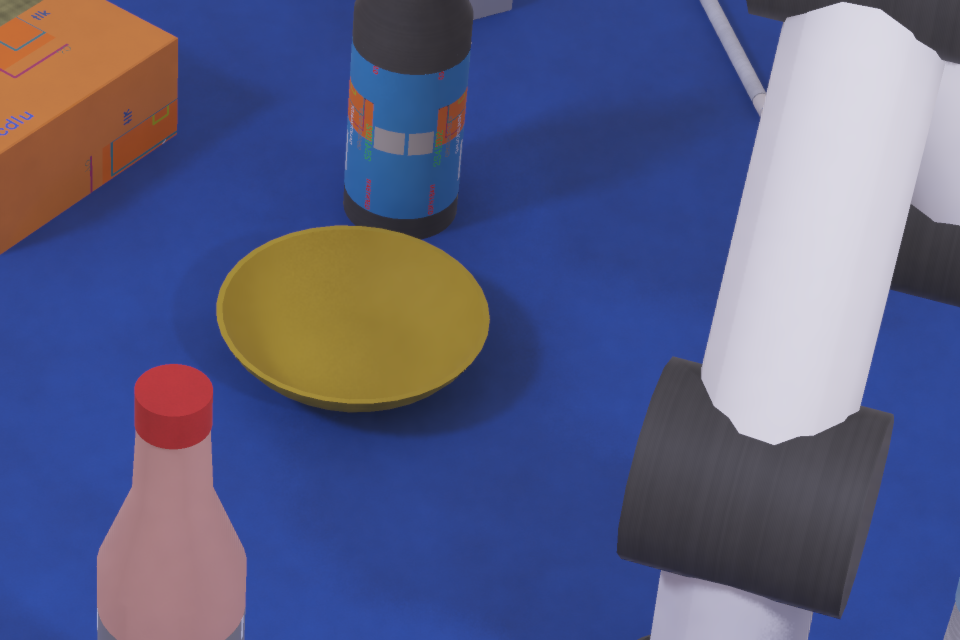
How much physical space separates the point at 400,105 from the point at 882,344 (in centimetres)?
27.6

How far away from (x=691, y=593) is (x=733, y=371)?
101 millimetres

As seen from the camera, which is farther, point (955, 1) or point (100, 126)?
point (100, 126)

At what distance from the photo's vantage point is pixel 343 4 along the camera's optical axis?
1.79 metres

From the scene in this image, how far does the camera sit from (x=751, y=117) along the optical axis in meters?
1.74

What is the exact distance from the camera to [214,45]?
1751 millimetres

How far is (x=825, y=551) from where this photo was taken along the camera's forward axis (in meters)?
1.21

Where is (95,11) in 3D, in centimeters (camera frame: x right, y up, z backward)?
(-20.5, 16.4, -165.6)

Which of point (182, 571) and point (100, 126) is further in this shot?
point (100, 126)

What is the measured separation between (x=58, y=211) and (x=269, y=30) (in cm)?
20.5

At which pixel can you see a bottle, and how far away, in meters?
(172, 525), 1.211 meters

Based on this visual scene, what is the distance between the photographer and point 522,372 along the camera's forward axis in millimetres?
1559

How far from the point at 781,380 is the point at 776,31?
0.62 m

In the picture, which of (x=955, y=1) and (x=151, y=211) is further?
(x=151, y=211)

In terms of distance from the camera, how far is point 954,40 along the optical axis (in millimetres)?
1183

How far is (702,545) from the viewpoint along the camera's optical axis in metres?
1.23

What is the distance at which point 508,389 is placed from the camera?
5.079ft

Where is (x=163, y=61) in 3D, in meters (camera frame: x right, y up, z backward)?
(-0.167, 0.137, -1.642)
